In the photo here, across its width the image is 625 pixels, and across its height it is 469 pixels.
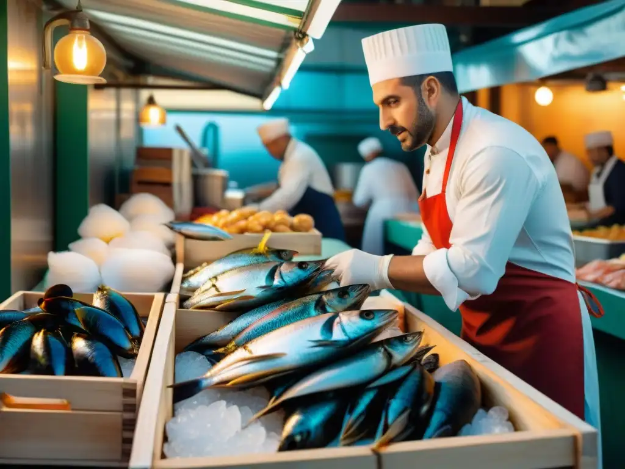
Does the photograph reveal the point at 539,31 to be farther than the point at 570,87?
No

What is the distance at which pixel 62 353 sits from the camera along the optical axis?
1554mm

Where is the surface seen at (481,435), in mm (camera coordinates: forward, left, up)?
(1285, -347, -411)

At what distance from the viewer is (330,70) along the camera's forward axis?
32.5 ft

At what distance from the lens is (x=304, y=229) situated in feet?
14.4

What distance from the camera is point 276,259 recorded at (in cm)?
242

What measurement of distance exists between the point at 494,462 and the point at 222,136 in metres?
10.1

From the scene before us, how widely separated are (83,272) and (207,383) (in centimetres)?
162

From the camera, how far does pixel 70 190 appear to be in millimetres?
4500

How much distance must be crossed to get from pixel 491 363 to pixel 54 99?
12.4 feet

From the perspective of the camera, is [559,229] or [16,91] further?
[16,91]

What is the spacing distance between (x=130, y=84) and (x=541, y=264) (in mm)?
4088

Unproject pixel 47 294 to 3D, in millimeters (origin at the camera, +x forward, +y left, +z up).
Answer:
(1994, 843, -191)

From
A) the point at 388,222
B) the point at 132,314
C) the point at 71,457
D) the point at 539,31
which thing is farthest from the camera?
the point at 388,222

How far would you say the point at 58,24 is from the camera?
3.04 meters

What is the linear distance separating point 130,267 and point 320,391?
69.5 inches

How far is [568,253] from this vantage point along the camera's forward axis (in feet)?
7.43

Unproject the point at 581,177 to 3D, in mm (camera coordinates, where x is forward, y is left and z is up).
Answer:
(9312, -4000, 847)

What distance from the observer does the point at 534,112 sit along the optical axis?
10.8 m

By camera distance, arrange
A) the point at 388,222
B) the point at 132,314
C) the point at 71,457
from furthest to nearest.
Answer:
the point at 388,222 → the point at 132,314 → the point at 71,457

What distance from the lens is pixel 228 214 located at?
4.79 meters

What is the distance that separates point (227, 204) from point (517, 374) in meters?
5.24

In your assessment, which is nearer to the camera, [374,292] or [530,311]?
[530,311]
